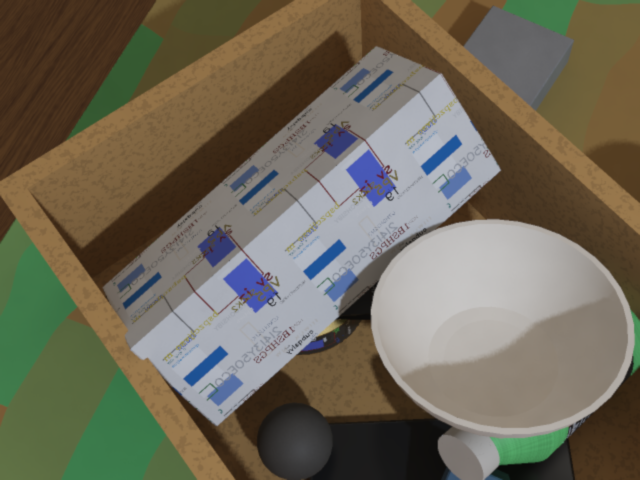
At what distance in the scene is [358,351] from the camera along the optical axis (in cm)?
55.6

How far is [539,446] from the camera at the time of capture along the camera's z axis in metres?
0.457

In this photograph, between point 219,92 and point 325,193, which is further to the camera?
point 219,92

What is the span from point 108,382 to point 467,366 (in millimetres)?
232

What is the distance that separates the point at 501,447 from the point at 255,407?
159mm

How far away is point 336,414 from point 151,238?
17.6 centimetres

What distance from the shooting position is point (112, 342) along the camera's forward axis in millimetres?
442

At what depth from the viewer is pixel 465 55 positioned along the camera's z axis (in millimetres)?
513

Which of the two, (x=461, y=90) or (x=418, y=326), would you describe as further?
(x=461, y=90)

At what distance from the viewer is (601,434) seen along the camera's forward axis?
0.522 m

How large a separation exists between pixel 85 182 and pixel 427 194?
198mm

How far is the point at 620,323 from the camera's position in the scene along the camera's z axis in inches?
17.01

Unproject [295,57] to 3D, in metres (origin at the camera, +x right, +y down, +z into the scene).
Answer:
(-0.015, -0.114, 0.559)

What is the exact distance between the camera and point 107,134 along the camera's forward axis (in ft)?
1.646

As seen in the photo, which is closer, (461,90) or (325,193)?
(325,193)

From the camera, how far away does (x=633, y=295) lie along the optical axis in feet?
1.615

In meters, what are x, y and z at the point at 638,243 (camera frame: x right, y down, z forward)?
(0.163, 0.002, 0.457)
